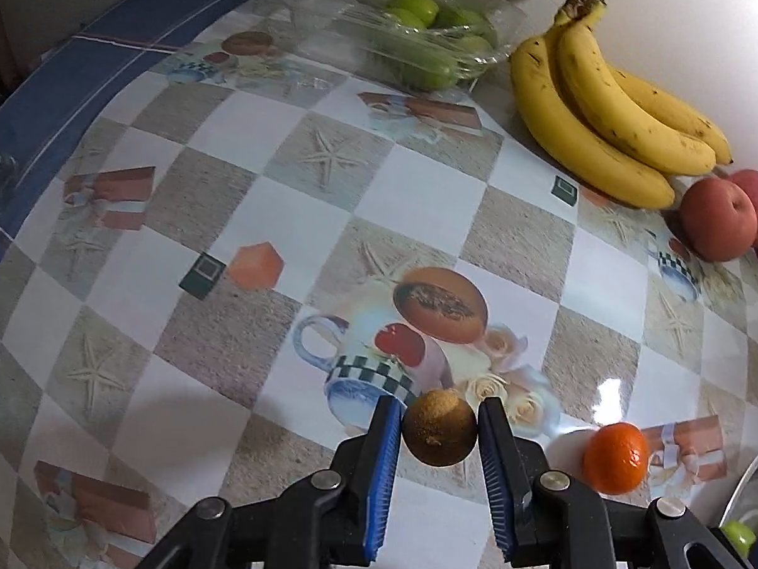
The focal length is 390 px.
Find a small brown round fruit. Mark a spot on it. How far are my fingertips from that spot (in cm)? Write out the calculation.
Where the fingertips would meet: at (433, 405), depth ≈ 13.1 cm
Small brown round fruit: at (440, 423), depth ≈ 11.4 cm
Ahead = object depth − fingertip depth = 11.4 − 13.1 = -1.7 cm
Right of the fingertips ≈ 0.2 cm
Down from the fingertips ≈ 0.1 cm
Total distance = √(ahead² + right² + down²) = √((-1.7)² + 0.2² + 0.1²) = 1.7 cm
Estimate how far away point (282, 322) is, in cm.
18.9
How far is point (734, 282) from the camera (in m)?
0.29
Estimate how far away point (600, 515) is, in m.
0.06
